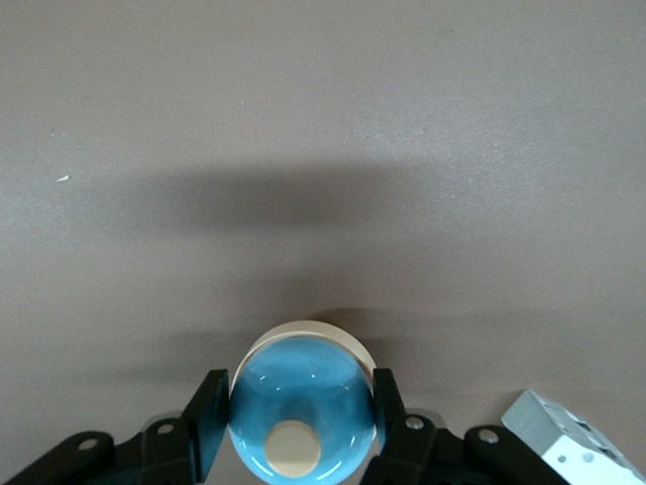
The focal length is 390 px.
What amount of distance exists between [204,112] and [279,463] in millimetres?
147

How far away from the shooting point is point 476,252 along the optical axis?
17.3cm

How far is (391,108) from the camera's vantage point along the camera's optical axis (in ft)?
0.55

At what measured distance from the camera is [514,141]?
16.5cm

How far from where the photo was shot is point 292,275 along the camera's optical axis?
18.4 cm

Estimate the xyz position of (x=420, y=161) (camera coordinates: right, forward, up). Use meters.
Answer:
(0.041, 0.170, 0.036)

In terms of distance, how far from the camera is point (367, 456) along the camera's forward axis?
193 millimetres

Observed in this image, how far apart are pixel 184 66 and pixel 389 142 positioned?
3.89 inches

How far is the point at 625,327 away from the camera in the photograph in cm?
17.1

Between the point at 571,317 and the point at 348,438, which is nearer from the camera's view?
the point at 348,438

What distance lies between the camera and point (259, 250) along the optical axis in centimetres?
18.4

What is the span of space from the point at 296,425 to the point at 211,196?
0.354 feet

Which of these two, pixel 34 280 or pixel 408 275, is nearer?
pixel 408 275

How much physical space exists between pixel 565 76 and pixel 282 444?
17.9 cm

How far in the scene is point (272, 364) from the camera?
0.463 ft

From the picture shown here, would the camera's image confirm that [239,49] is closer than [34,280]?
Yes

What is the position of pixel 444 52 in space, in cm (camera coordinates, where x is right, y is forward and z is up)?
(5.0, 16.3, 8.1)
